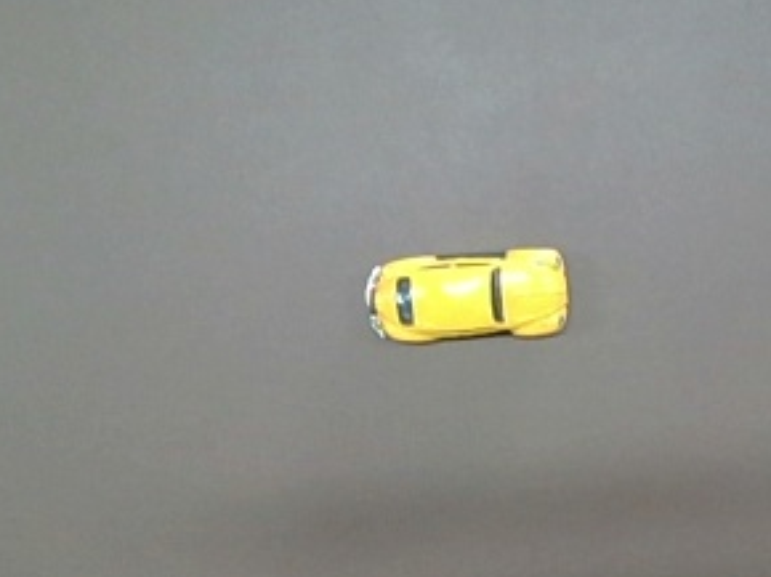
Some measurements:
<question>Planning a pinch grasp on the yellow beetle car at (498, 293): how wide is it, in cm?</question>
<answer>4.2 cm</answer>
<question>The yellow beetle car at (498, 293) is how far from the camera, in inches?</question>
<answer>21.5 in</answer>
